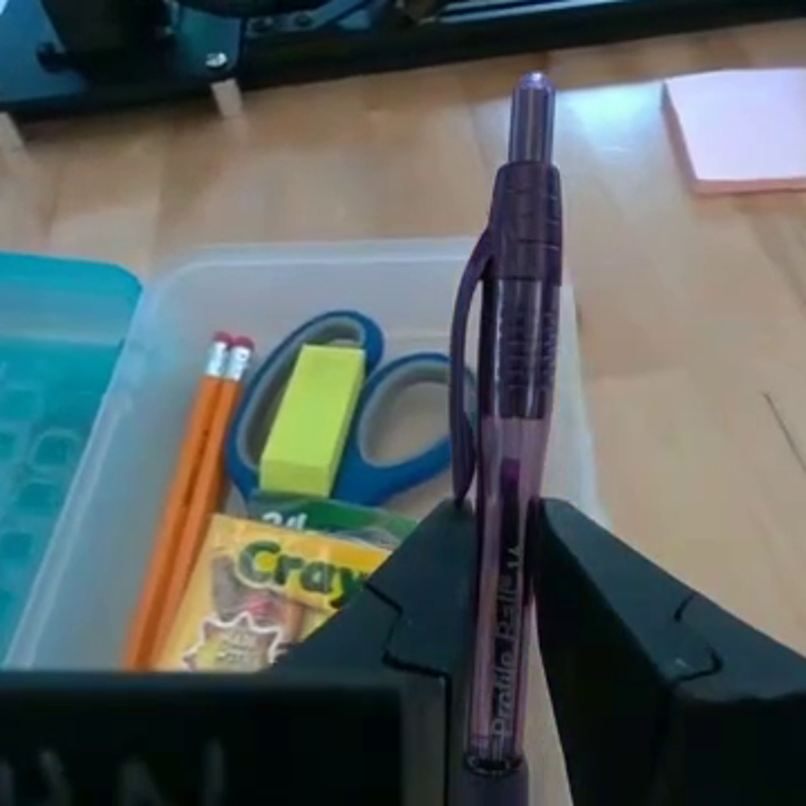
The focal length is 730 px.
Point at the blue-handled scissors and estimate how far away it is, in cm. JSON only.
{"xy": [372, 480], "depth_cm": 20.9}
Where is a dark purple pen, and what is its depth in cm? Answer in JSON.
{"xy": [516, 267], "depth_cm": 10.0}
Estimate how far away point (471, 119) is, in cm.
33.3
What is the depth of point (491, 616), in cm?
10.1
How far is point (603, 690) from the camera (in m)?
0.072
